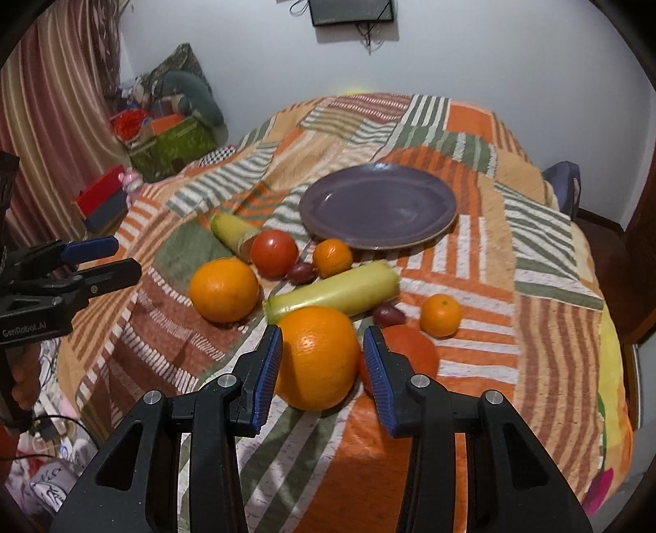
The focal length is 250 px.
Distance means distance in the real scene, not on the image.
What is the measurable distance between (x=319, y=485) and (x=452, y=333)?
14.3cm

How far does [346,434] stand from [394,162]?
1.235 feet

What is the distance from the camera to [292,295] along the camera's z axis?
0.632 ft

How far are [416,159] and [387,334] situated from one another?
0.337 m

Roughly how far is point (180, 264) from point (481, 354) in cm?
32.4

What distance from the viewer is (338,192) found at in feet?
1.089

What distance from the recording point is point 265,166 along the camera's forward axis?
0.469 metres

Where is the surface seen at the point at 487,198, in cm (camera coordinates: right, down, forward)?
(21.8, -9.4, 28.8)

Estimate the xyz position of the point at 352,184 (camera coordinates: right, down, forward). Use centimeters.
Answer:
(3.4, -11.4, 34.0)

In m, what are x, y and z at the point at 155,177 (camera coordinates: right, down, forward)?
(-1.087, -0.577, 1.273)

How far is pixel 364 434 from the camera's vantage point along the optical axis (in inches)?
5.14

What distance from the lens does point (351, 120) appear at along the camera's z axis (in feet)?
1.613

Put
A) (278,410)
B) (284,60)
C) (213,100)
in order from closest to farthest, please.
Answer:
(278,410)
(284,60)
(213,100)

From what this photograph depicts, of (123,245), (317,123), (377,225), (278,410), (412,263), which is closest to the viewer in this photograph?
(278,410)

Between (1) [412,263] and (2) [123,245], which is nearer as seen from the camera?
(1) [412,263]

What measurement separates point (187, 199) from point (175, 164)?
2.913ft

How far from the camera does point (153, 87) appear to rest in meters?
1.019

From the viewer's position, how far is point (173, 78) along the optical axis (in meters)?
1.014

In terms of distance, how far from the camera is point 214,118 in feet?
4.279

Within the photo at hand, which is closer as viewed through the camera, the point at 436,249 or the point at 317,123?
the point at 436,249

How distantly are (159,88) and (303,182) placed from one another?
5.170ft

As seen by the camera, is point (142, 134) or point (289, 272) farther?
point (142, 134)

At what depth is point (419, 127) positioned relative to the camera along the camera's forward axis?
456 millimetres
